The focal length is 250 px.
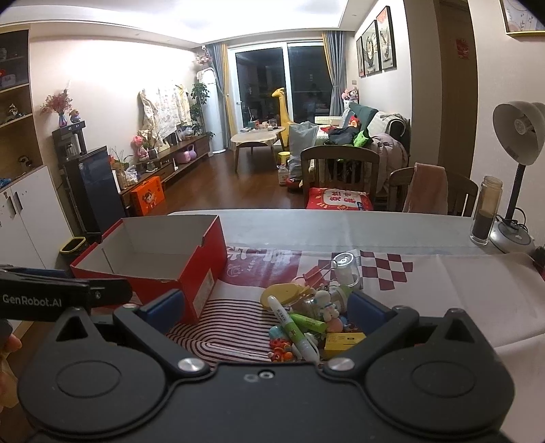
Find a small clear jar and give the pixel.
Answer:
(346, 269)

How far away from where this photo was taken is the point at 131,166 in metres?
2.73

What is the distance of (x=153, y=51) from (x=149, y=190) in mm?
2297

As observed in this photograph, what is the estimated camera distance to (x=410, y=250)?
52.3 centimetres

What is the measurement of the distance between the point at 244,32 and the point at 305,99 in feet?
5.86

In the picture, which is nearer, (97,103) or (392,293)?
(392,293)

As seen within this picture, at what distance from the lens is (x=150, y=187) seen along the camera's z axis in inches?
106.18

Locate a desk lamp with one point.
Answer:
(518,164)

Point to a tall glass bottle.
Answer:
[485,215]

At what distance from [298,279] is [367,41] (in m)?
3.61

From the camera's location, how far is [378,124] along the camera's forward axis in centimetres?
201.5

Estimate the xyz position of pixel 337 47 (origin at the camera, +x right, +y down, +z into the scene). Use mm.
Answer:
(1276, -3379, 3583)

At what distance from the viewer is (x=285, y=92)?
4.39 m

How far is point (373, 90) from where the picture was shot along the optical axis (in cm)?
287.5

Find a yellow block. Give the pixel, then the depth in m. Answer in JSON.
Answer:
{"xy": [342, 341], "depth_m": 0.320}

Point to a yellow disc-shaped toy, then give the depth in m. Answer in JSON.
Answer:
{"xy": [283, 295], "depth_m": 0.417}

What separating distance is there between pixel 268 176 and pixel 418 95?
84.96 inches

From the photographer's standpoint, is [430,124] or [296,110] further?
[296,110]

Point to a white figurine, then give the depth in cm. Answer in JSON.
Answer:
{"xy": [325, 303], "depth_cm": 36.0}

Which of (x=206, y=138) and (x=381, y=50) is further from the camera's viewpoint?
(x=206, y=138)

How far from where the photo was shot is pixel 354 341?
314mm

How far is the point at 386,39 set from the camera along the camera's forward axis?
1819 mm

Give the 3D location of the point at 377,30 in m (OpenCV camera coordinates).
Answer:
(1.238, -2.277, 1.961)
